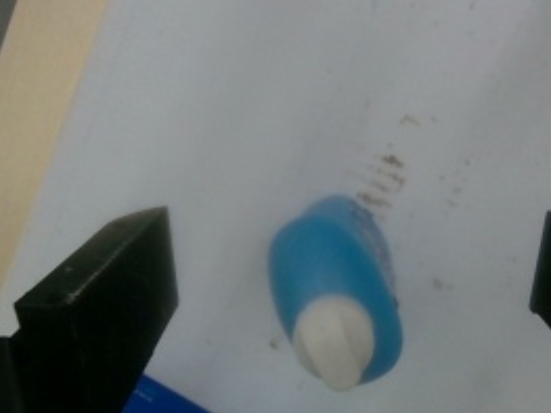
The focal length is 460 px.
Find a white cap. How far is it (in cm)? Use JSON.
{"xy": [334, 342], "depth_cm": 17.2}
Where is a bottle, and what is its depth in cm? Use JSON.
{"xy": [332, 275], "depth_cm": 19.9}
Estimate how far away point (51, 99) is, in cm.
38.8
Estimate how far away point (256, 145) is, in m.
0.367
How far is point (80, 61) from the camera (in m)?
0.381
